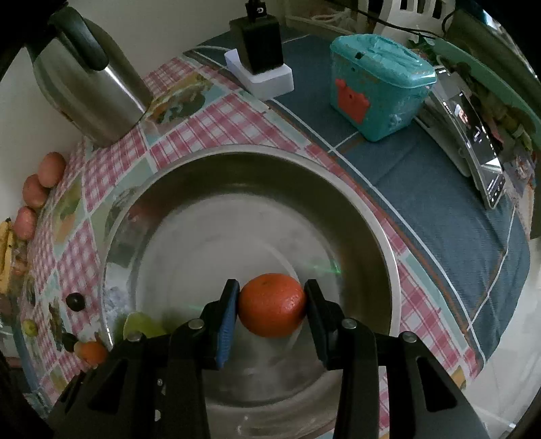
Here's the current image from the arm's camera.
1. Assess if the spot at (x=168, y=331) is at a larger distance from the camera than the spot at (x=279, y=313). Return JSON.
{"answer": true}
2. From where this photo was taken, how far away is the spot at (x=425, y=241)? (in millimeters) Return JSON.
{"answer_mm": 138}
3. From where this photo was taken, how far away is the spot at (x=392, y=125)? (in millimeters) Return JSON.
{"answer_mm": 144}
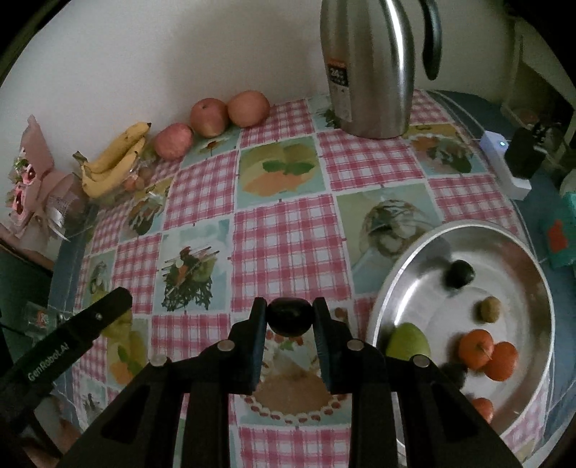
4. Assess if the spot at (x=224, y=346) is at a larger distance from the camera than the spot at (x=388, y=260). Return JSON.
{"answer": false}
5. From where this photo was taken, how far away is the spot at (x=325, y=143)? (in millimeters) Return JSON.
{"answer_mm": 284}
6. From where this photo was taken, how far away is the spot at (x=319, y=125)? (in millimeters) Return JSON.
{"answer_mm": 309}
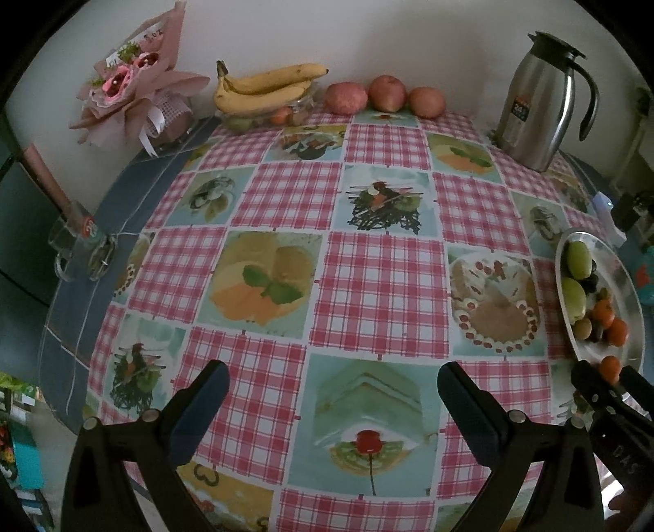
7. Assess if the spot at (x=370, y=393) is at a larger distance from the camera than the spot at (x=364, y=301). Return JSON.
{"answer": false}
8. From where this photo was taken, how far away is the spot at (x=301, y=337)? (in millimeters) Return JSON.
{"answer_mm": 213}
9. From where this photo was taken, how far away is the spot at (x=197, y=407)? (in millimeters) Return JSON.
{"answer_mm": 73}
